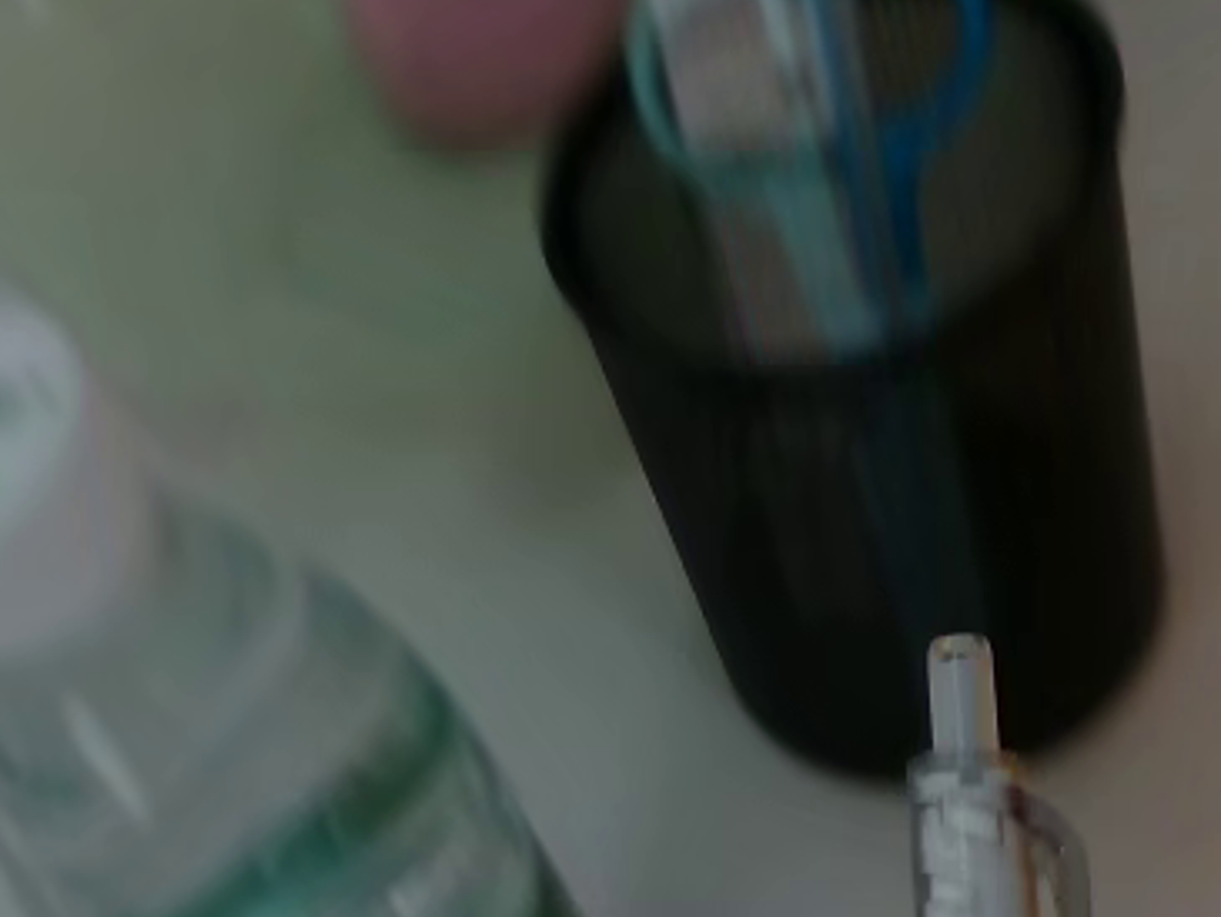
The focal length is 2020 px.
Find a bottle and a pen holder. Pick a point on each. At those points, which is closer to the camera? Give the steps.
Bottle: at (259, 838), depth: about 23.7 cm
Pen holder: at (934, 480), depth: about 29.5 cm
Compare the depths: 23.7 < 29.5
Answer: bottle
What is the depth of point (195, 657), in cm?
22.7
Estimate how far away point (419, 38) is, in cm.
45.9
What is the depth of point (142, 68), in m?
0.530
